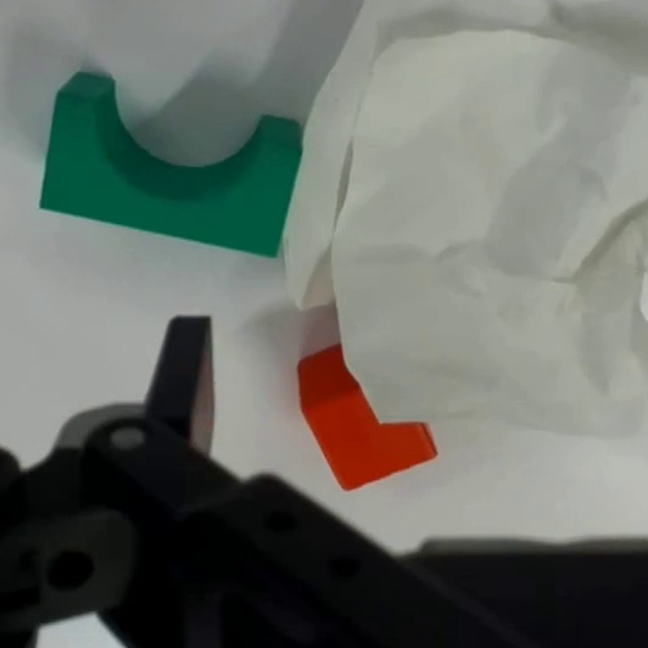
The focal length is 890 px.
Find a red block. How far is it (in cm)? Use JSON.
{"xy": [372, 451], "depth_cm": 24.6}
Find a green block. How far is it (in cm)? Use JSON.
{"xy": [214, 204], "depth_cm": 22.1}
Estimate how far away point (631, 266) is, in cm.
24.3
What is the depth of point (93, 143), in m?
0.216
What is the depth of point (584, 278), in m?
0.245
